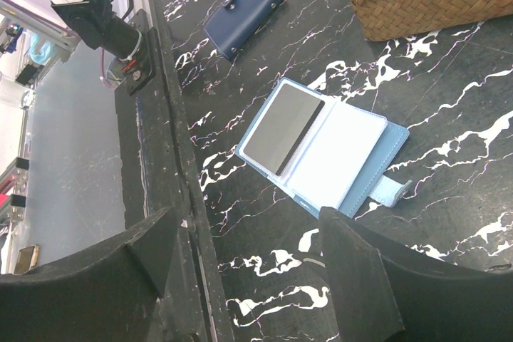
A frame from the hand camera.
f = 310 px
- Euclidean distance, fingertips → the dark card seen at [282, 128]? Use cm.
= 18.2
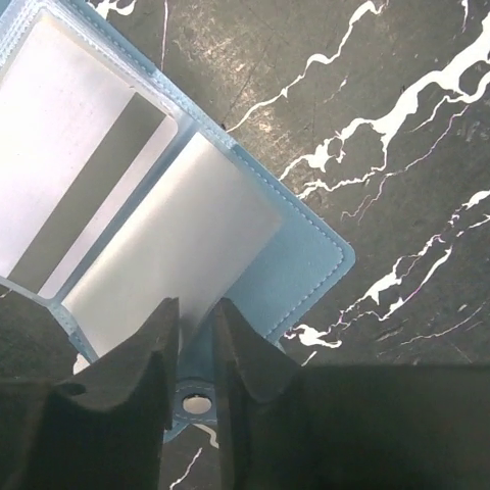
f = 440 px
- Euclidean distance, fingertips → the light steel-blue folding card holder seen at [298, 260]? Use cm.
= 4.2
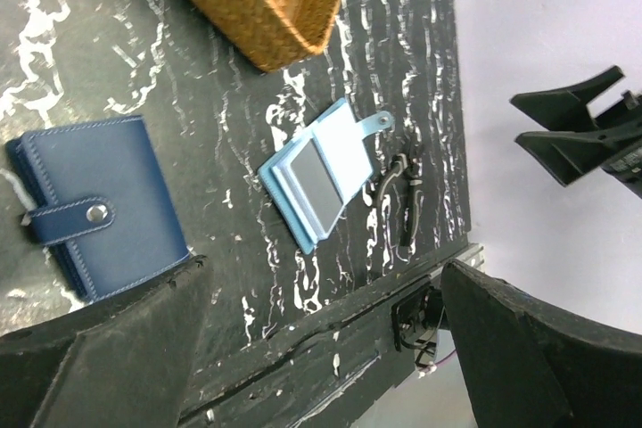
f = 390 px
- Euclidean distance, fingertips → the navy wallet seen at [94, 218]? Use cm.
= 15.5
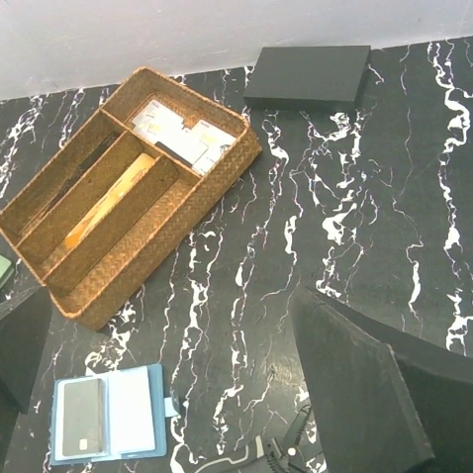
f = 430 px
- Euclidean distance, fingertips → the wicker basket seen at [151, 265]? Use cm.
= 43.3
